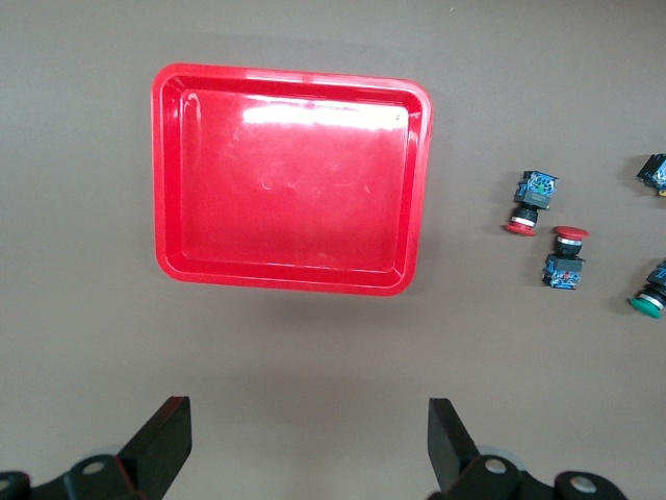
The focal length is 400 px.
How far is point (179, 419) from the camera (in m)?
0.14
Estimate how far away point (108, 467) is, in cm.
10.4
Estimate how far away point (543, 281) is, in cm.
54.8
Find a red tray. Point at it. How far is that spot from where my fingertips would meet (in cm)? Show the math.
Where the fingertips would meet: at (310, 407), depth ≈ 16.4 cm
Red tray: at (290, 177), depth ≈ 51.7 cm
Ahead = object depth - fingertip depth = 51.7 - 16.4 = 35.3 cm
Right of the fingertips ≈ -4.8 cm
Down from the fingertips ≈ -16.1 cm
Total distance = √(ahead² + right² + down²) = √(35.3² + (-4.8)² + (-16.1)²) = 39.1 cm
